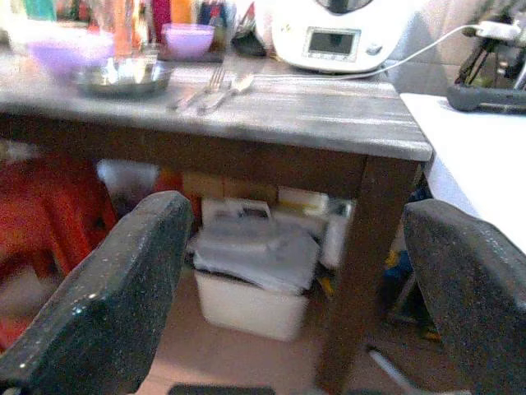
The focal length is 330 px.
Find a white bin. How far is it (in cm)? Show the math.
Location: (233, 304)
Edges: (200, 296), (301, 320)
Size in the image = sqrt((301 - 200)^2 + (320 - 296)^2) = 104 px
Physical size: about 29.3 cm
Distance = focal length * physical size / size in the image = 330 * 29.3 / 104 = 93.0 cm
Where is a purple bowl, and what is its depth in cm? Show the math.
Location: (189, 41)
Edges: (166, 41), (211, 41)
Size in the image = 211 - 166 = 45 px
Physical size: about 11.7 cm
Distance = focal length * physical size / size in the image = 330 * 11.7 / 45 = 85.8 cm
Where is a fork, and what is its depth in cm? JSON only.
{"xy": [212, 86], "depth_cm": 57.3}
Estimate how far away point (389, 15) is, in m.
0.708
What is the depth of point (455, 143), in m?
0.408
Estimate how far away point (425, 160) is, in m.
0.385
